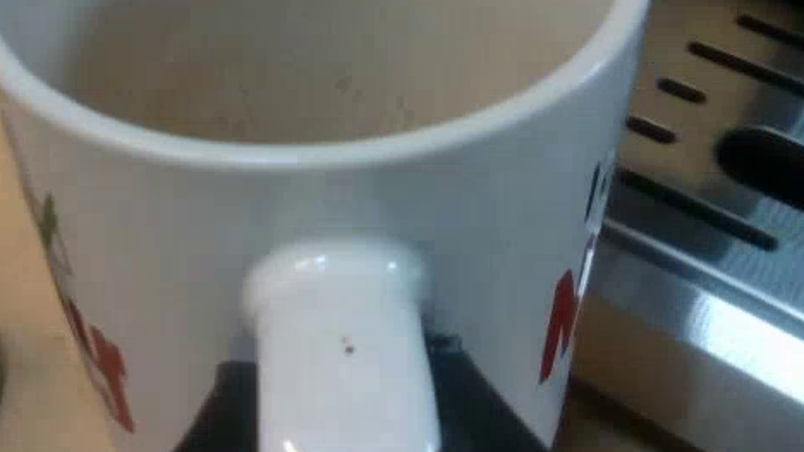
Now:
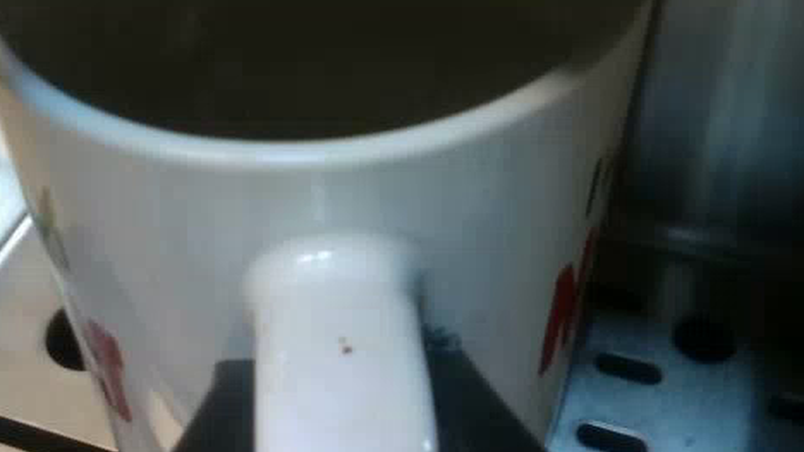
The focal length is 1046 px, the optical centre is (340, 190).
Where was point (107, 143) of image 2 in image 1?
moved
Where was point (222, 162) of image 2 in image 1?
moved
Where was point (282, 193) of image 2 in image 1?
moved
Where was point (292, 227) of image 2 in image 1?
moved
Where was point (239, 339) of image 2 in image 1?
moved
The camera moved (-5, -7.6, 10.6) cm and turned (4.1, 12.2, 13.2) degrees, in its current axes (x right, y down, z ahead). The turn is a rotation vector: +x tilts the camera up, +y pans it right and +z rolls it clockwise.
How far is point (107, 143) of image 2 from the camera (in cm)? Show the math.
Same point in image 1: it moved, so can't triangulate
Depth by eye: about 10.3 cm
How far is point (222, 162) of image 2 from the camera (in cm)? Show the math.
Same point in image 1: it moved, so can't triangulate
Depth by eye: about 10.0 cm
